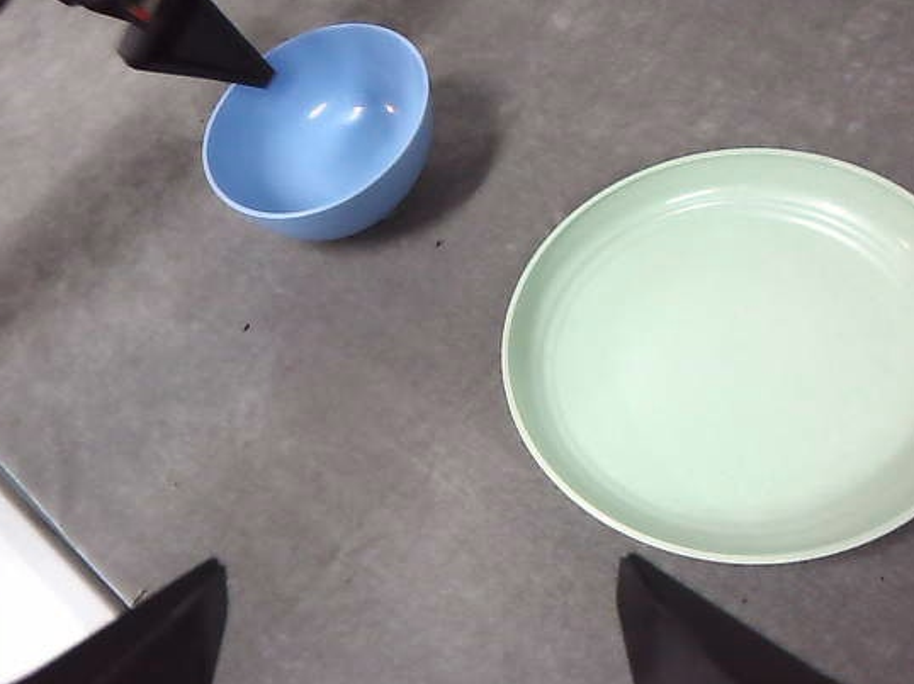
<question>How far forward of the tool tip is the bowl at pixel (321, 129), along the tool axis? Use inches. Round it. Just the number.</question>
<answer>16</answer>
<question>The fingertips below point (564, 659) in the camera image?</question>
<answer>no</answer>
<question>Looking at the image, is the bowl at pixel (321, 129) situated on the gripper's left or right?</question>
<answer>left</answer>
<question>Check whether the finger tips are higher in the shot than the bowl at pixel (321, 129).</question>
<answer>no</answer>
